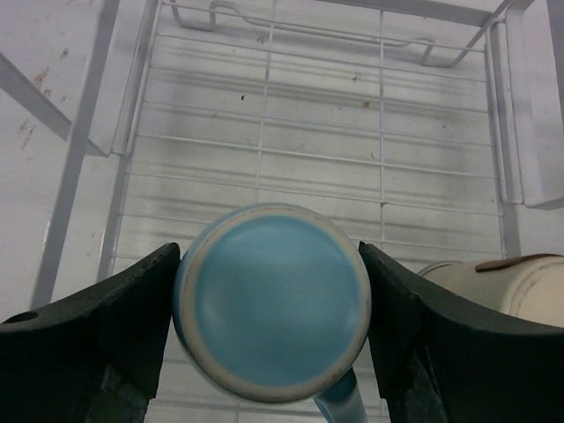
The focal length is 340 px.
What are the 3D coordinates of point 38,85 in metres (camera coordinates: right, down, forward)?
(-0.199, -0.102, 0.271)

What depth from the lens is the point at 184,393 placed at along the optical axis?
0.227 m

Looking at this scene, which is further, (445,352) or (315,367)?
(315,367)

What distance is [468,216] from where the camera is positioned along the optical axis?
0.278m

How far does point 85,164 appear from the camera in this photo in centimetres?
25.9

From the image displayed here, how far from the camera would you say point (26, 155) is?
0.842ft

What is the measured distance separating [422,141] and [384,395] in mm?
228

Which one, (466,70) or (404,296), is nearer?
(404,296)

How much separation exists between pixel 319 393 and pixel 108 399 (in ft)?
0.192

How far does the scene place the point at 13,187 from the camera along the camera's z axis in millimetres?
250

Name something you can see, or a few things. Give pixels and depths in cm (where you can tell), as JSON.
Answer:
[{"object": "white wire dish rack", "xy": [265, 132]}, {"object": "upside-down light blue cup", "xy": [274, 300], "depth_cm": 10.7}]

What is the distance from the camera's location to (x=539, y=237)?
11.00 inches

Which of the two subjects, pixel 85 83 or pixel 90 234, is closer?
pixel 85 83

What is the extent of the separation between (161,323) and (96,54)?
0.453 feet

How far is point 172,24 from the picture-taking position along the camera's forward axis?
29.7 centimetres

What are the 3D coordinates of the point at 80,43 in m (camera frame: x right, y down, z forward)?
(-0.173, -0.143, 0.284)

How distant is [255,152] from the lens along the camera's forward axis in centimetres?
27.5

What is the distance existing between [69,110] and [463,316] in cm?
30.5
